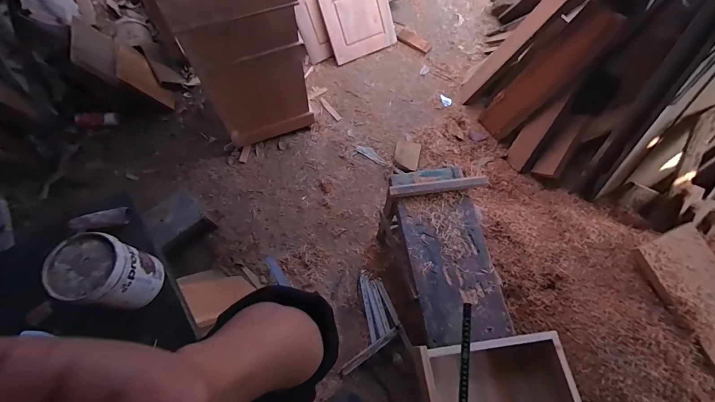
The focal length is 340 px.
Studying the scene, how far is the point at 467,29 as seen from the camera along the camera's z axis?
231.4 cm

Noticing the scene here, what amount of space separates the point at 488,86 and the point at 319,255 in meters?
1.263

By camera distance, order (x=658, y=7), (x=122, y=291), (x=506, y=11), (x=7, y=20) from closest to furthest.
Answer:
(x=122, y=291), (x=658, y=7), (x=7, y=20), (x=506, y=11)

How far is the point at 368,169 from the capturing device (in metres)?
1.805

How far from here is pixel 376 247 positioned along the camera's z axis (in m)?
1.638

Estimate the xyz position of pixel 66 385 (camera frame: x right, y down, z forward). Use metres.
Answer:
(-0.105, 0.066, 0.121)

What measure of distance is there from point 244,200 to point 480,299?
4.126ft

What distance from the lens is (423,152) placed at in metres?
1.846

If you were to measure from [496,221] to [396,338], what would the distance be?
66.8cm

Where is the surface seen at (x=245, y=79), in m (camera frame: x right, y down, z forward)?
(-0.490, -0.531, 1.479)

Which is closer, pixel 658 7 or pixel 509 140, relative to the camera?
pixel 658 7

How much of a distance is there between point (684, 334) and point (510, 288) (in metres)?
0.519

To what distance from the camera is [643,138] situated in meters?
1.182

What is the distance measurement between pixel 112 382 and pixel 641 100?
149.6cm

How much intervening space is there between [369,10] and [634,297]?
196.1 centimetres

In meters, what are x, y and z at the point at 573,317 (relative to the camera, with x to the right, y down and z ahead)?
(0.767, 0.413, 1.199)

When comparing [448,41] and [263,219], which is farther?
[448,41]

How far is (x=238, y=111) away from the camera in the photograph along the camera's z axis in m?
1.655

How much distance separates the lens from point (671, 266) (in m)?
1.159

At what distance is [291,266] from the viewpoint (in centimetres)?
161.8

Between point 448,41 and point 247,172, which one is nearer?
point 247,172

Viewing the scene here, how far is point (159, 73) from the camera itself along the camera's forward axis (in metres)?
1.969

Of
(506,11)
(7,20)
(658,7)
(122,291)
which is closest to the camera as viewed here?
(122,291)
